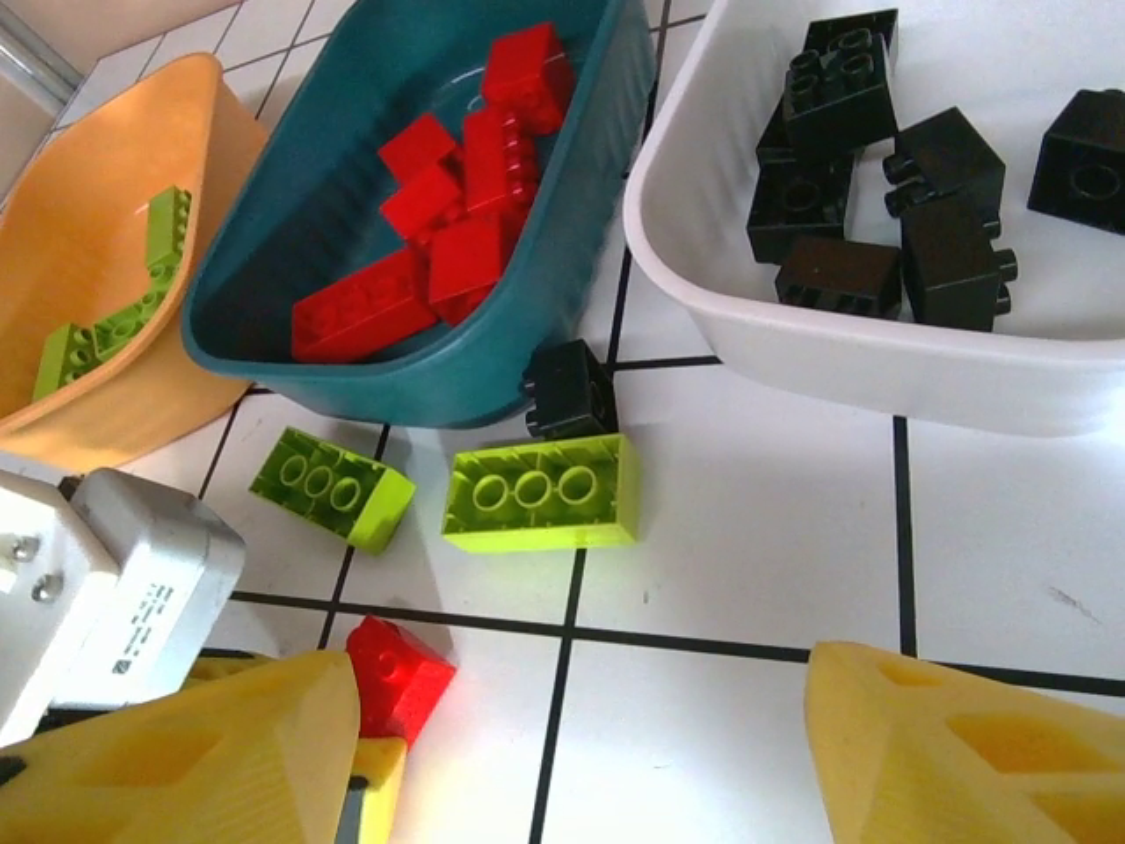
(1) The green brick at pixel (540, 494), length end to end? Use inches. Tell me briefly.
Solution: My estimate is 2.6 inches.
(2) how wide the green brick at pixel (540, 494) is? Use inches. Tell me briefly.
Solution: The green brick at pixel (540, 494): about 1.4 inches.
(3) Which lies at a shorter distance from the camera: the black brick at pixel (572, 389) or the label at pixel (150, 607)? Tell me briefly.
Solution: The label sits closer.
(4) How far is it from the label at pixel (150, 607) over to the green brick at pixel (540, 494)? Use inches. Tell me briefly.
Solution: My estimate is 4.8 inches.
